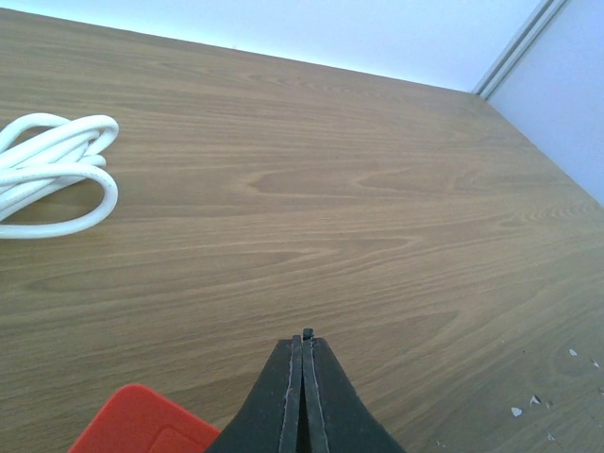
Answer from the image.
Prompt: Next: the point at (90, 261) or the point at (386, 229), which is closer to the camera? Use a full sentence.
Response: Of the point at (90, 261) and the point at (386, 229), the lower depth value goes to the point at (90, 261).

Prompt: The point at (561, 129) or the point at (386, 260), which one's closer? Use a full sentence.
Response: Between the point at (386, 260) and the point at (561, 129), the lens is nearest to the point at (386, 260).

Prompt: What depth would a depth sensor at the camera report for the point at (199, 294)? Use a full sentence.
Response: The image puts the point at (199, 294) at a depth of 21.2 cm.

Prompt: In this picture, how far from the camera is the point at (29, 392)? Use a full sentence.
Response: From the lens, the point at (29, 392) is about 15.3 cm away.

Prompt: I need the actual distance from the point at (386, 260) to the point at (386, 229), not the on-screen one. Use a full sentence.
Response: The distance separating the point at (386, 260) and the point at (386, 229) is roughly 3.5 cm.

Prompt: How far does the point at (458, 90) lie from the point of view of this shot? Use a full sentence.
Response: In camera coordinates, the point at (458, 90) has a depth of 72.2 cm.

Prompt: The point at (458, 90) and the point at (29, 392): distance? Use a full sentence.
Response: Between the point at (458, 90) and the point at (29, 392), the distance is 78.7 cm.

